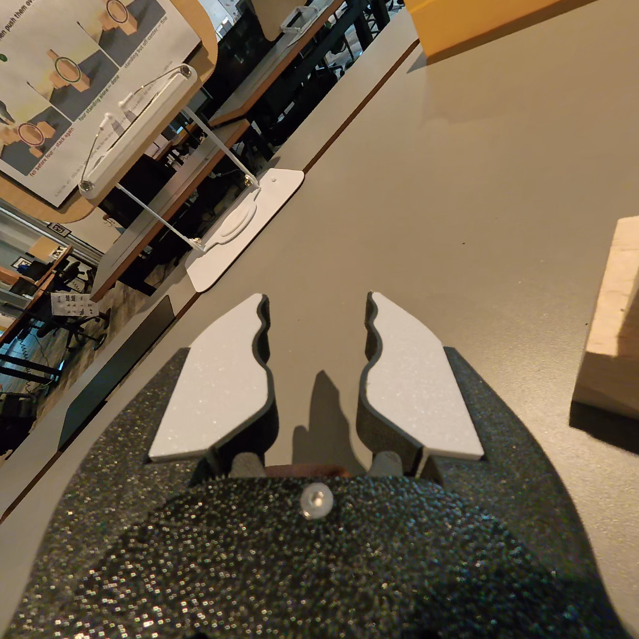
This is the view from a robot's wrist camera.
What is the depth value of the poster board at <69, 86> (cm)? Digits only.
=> 31.2
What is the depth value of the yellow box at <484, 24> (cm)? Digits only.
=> 28.5
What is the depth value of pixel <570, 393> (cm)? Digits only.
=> 11.1
